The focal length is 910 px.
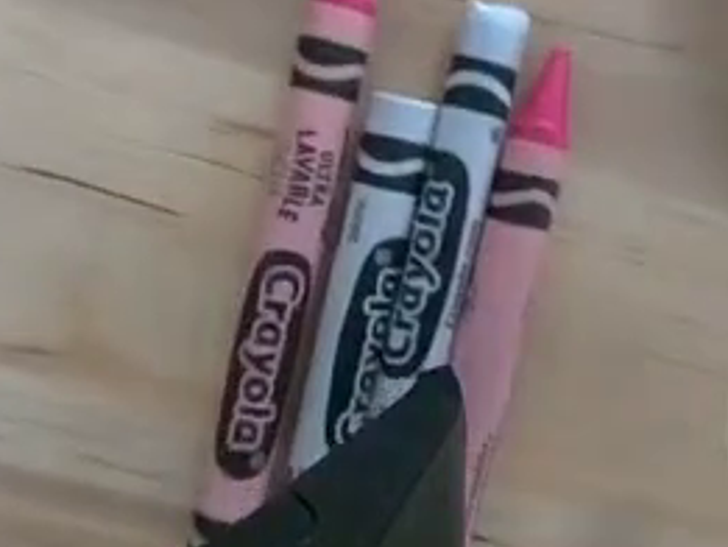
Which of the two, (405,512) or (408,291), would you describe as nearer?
(405,512)

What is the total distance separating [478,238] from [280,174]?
2.6 centimetres

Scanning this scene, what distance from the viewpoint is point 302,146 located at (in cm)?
11.6

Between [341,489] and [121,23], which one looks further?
[121,23]

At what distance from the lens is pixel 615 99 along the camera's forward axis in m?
0.117

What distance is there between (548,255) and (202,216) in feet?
0.149

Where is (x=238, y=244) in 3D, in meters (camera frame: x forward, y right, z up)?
(0.123, -0.016, 0.004)

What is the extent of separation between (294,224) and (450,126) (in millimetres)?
23

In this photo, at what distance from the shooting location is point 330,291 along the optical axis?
117 millimetres

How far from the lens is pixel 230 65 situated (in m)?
0.120

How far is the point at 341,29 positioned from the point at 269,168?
0.020m

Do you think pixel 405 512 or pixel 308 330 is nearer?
pixel 405 512

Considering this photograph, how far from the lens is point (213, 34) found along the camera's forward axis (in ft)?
0.391

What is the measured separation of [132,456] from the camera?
12.7cm

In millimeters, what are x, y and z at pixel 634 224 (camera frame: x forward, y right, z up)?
(118, 37, 7)

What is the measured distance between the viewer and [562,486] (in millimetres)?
123

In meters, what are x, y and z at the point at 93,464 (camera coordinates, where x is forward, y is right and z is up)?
(0.127, -0.035, -0.025)

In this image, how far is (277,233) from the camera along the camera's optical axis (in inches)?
4.66

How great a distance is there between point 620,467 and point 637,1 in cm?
6.4

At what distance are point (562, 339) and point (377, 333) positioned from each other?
0.025 metres

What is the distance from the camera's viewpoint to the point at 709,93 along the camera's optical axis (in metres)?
0.116
